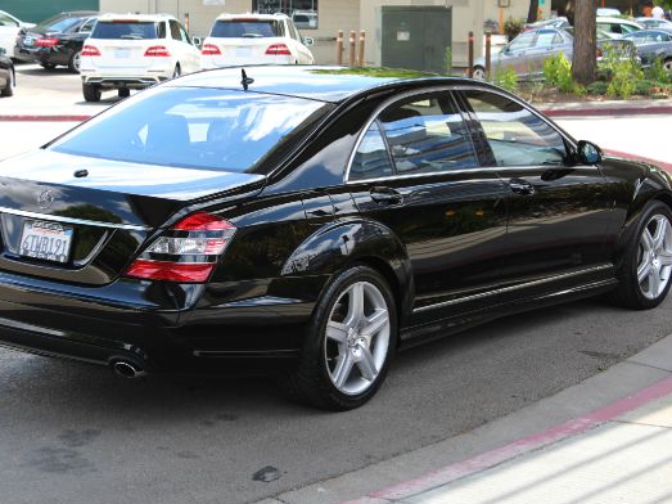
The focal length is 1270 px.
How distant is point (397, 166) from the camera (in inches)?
262

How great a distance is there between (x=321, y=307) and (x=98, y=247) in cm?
109

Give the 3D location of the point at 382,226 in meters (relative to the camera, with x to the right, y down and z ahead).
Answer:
(0.23, -0.12, 6.34)

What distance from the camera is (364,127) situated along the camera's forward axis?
258 inches

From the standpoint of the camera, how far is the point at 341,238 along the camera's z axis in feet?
19.9

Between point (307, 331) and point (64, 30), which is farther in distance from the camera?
point (64, 30)

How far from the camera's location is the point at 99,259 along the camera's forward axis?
564 cm

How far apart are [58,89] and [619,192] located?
24.0 m

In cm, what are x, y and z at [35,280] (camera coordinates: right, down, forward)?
(-137, 13, 578)

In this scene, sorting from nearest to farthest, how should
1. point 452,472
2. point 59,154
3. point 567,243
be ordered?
point 452,472
point 59,154
point 567,243

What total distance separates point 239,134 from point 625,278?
323cm

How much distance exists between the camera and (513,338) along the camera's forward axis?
26.0ft

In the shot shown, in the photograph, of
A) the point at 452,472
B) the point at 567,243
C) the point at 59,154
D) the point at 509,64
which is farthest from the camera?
the point at 509,64

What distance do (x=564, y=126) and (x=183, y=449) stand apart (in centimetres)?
1687

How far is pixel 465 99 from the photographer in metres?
7.36

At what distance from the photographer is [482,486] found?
506 centimetres

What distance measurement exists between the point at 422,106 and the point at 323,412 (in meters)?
1.85

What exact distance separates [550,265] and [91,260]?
3146 millimetres

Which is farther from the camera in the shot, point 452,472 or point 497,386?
point 497,386

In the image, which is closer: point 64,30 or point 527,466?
point 527,466

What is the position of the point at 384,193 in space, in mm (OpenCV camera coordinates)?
(248, -297, 6453)

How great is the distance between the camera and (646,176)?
8623mm

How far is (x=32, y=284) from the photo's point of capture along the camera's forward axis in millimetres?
5759
